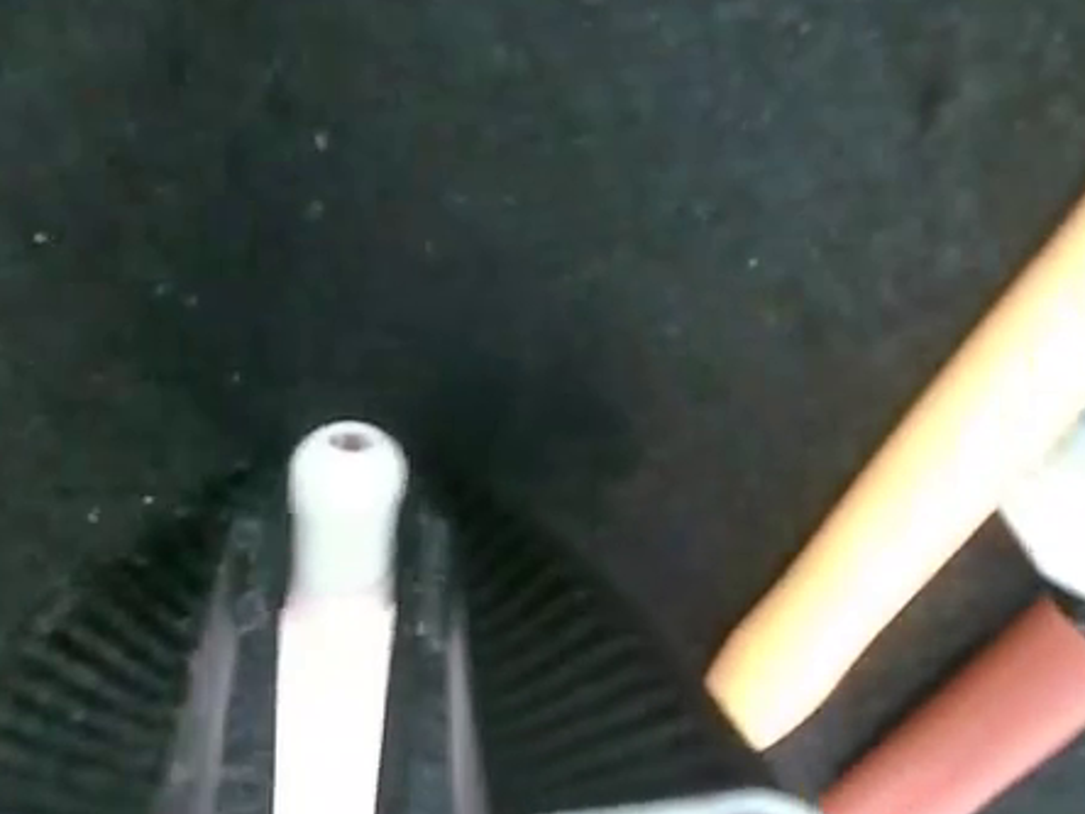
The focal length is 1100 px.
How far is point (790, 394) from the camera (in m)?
0.11
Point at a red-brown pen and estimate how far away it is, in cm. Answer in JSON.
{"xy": [988, 746], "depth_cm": 13.1}
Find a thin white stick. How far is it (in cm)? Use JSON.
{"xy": [345, 480], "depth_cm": 11.6}
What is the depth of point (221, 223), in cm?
10.3
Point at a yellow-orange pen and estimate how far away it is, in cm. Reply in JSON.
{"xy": [988, 433], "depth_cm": 11.0}
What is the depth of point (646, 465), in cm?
11.5
